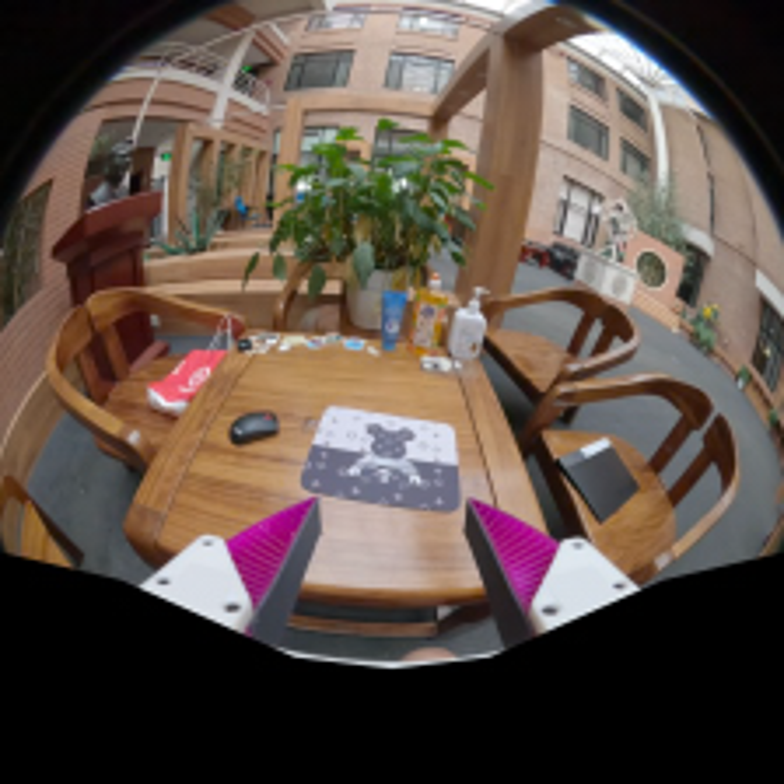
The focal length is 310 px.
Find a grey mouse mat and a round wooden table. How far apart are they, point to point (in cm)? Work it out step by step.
Grey mouse mat: at (383, 456), depth ~ 51.5 cm
Round wooden table: at (211, 491), depth ~ 39.9 cm
Offset in the image plane ~ 27.1 cm
Depth offset = 51.5 - 39.9 = 11.6 cm
Total distance = sqrt(offset in the image plane**2 + depth offset**2) = sqrt(27.1**2 + 11.6**2) = 29.5 cm
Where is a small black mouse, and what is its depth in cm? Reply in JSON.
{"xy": [253, 428], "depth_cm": 49.6}
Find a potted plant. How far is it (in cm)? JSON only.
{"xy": [365, 211], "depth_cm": 99.2}
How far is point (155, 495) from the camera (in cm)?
35.8
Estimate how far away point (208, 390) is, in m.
0.591
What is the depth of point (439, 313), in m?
0.754
